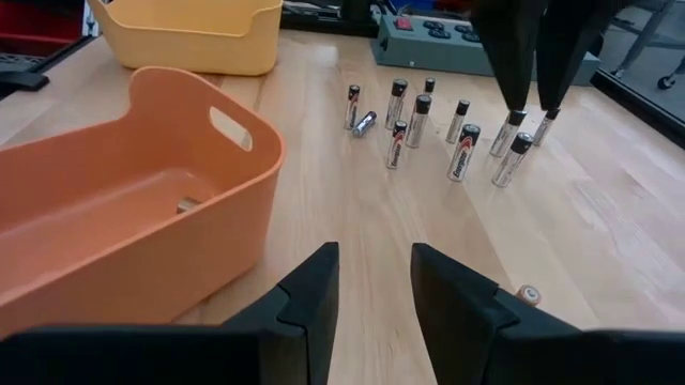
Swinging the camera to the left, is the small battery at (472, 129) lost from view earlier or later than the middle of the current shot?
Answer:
earlier
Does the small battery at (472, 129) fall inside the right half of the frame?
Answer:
yes
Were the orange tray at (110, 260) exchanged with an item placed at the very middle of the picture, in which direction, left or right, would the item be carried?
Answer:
left
